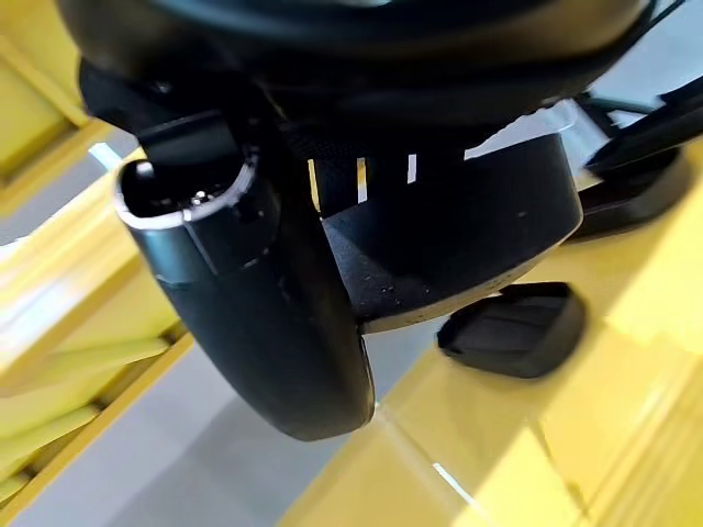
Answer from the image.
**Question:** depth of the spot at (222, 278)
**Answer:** 0.052 m.

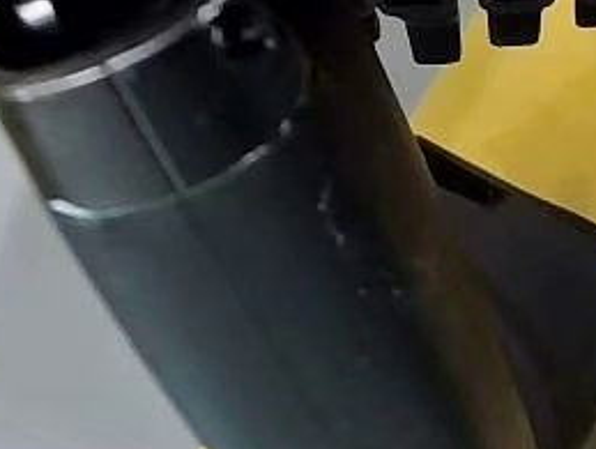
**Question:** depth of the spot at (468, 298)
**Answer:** 0.073 m.

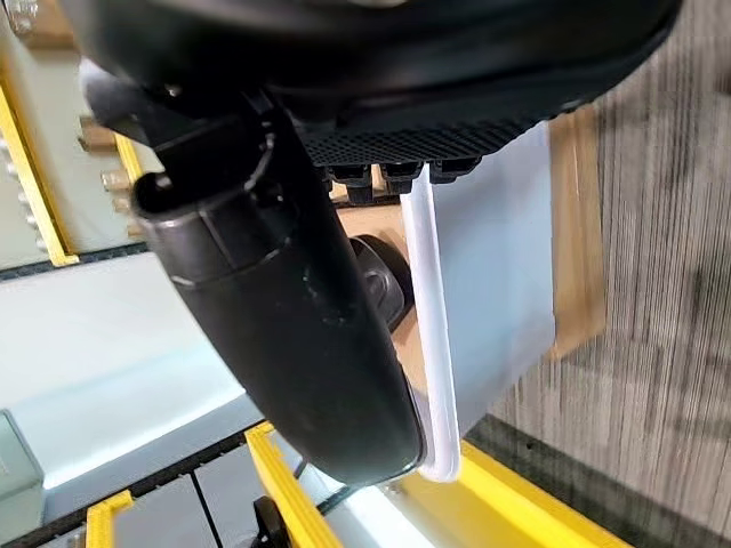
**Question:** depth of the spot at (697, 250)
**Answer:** 0.551 m.

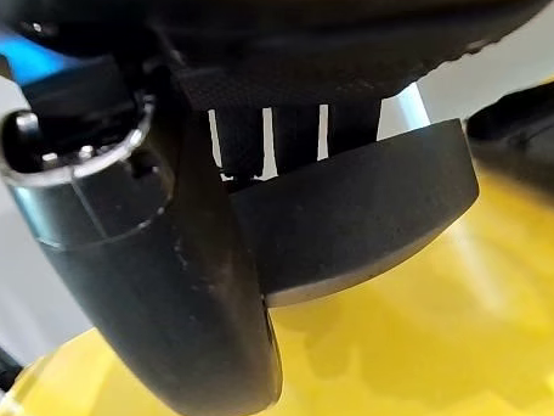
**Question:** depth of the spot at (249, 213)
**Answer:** 0.084 m.

